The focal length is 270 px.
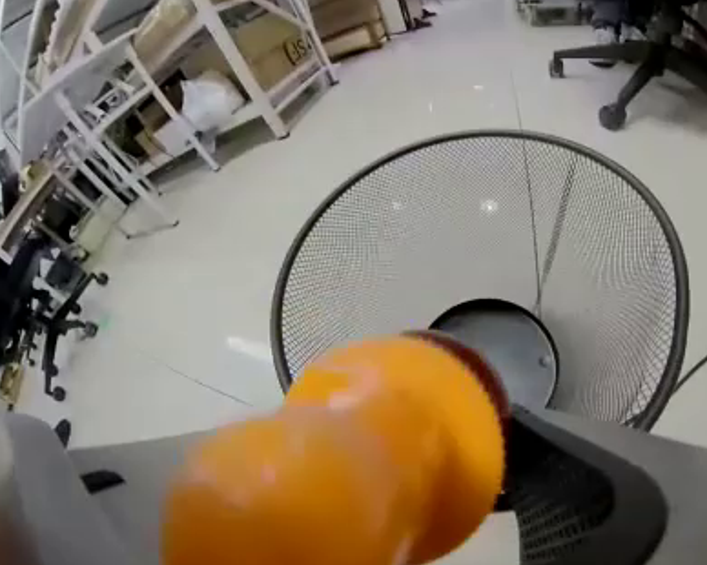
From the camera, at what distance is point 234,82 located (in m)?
1.024

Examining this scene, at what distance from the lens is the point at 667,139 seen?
1.100ft

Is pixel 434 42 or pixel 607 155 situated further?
pixel 434 42

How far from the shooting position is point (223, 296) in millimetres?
699

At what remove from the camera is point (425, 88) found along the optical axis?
89.4cm

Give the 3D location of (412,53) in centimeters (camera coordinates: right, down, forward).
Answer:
(26.7, -128.9, 123.9)

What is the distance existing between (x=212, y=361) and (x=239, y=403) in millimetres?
141

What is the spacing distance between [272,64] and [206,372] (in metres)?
1.231

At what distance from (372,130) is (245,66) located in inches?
23.86

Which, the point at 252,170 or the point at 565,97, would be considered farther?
the point at 252,170

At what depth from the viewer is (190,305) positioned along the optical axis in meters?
0.751

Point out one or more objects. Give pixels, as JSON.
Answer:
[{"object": "black wire-mesh wastebasket", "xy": [385, 252]}, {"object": "orange bottle", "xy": [339, 496]}]

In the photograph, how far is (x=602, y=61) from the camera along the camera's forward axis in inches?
21.63

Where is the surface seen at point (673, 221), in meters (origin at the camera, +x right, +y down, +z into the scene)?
(0.558, -0.104, 0.275)

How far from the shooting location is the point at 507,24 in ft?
3.683

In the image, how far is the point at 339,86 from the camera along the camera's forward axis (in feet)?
4.234

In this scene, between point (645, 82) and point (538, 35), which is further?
point (538, 35)

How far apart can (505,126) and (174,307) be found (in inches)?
41.98
